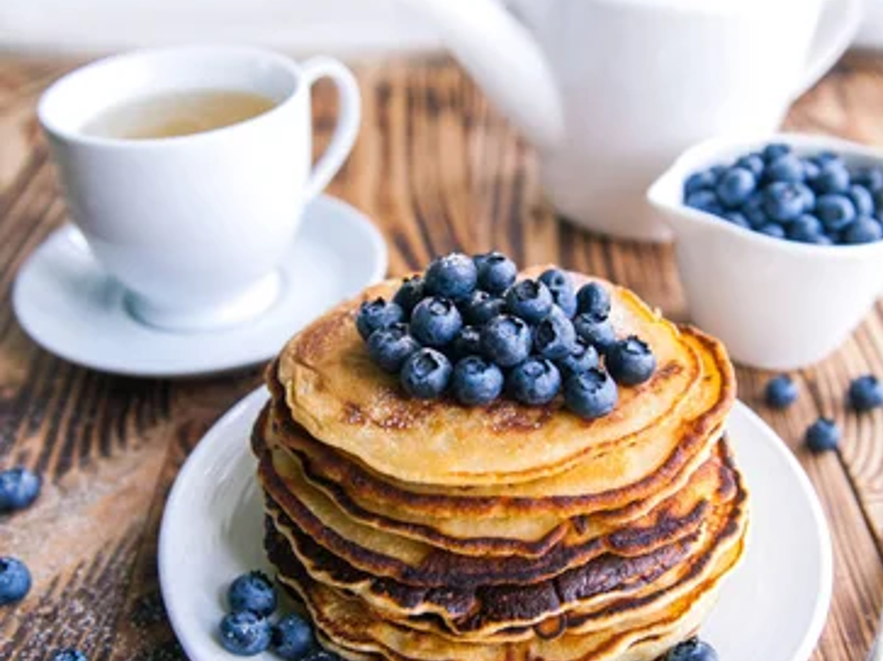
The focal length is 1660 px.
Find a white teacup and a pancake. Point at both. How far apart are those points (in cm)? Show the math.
White teacup: at (195, 181), depth ≈ 61.0 cm
Pancake: at (502, 426), depth ≈ 47.6 cm
Offset across the image ≈ 13.9 cm
Depth offset = 61.0 - 47.6 = 13.4 cm
Total distance = √(offset across the image² + depth offset²) = √(13.9² + 13.4²) = 19.3 cm
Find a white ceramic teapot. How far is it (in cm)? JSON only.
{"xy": [645, 35], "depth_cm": 67.3}
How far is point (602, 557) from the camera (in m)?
0.476
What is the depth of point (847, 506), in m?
0.577
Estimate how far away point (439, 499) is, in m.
0.467
